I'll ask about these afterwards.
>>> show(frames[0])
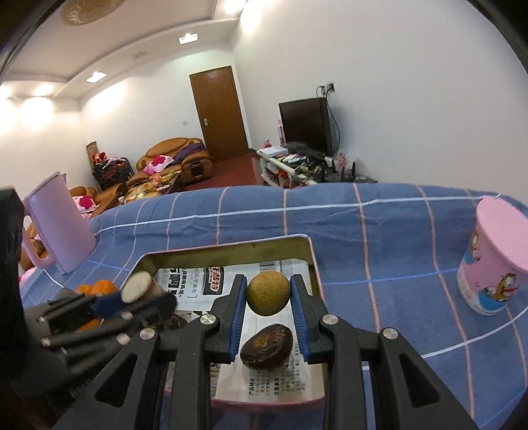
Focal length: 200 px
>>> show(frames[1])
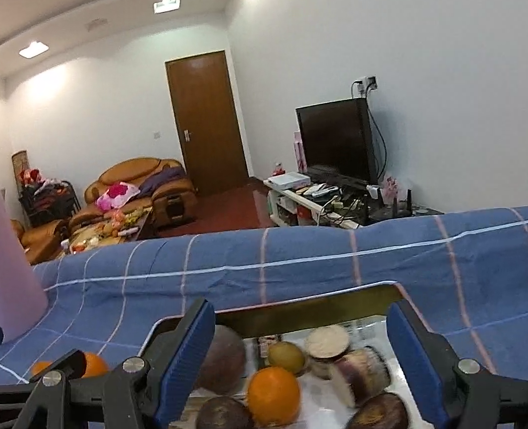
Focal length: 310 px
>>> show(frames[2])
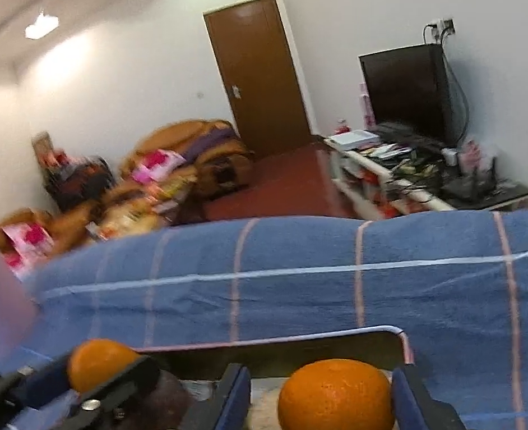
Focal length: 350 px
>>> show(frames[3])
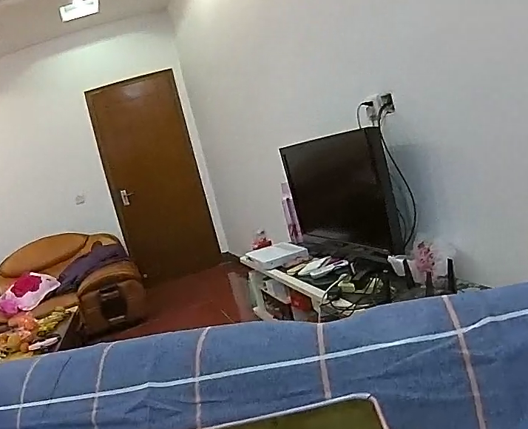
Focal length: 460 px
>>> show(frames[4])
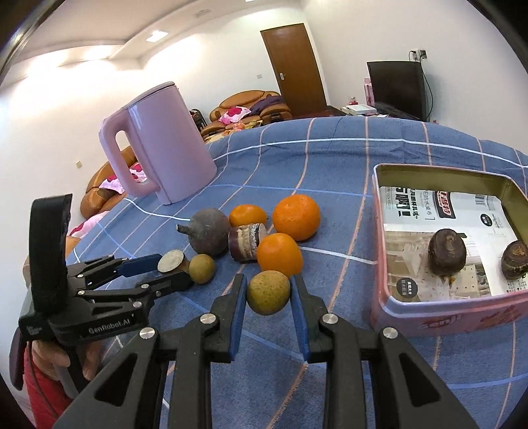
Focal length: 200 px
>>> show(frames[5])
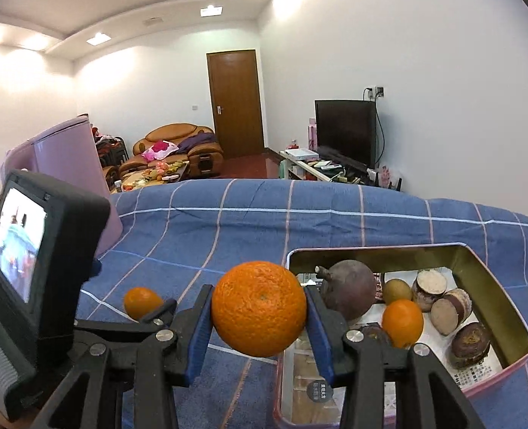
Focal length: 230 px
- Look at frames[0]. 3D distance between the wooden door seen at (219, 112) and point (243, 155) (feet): 3.7
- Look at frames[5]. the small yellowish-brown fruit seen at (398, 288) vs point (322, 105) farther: point (322, 105)
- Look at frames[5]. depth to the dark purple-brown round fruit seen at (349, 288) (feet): 0.5
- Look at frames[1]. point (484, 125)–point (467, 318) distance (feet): 3.3
